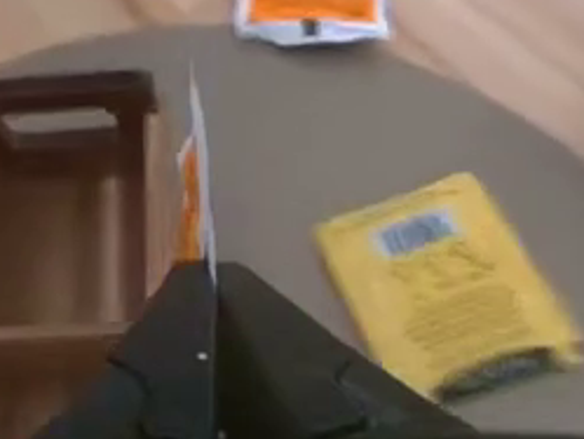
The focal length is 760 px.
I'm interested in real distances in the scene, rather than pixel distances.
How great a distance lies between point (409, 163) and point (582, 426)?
4.19 inches

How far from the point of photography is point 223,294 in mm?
94

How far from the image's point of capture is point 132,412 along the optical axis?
0.064 metres

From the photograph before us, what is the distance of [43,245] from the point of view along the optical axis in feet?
0.896

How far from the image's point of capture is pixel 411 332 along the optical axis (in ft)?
0.890

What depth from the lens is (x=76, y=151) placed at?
0.883 feet

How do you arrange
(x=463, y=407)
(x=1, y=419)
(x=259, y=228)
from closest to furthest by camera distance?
(x=1, y=419) → (x=463, y=407) → (x=259, y=228)

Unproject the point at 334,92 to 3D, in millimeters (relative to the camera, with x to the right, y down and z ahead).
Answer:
(16, -53, 323)

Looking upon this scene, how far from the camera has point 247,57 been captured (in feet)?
1.079

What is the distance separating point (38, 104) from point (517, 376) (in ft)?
0.590

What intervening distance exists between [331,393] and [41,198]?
0.233 m

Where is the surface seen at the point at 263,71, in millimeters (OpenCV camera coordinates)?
(-13, -63, 325)

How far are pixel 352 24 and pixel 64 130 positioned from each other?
0.434 ft

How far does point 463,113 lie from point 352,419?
0.881 feet

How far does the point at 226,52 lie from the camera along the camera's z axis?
0.329m

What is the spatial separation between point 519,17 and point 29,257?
23.1cm

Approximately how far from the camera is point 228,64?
327 millimetres

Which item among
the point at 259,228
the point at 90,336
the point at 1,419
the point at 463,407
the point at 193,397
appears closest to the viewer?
the point at 193,397

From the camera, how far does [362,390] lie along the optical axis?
72mm

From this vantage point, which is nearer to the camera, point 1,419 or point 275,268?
point 1,419

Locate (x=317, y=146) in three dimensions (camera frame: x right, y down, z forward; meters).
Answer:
(0.009, -0.029, 0.310)

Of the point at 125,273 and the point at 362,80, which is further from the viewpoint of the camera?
the point at 362,80

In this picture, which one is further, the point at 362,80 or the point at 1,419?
the point at 362,80
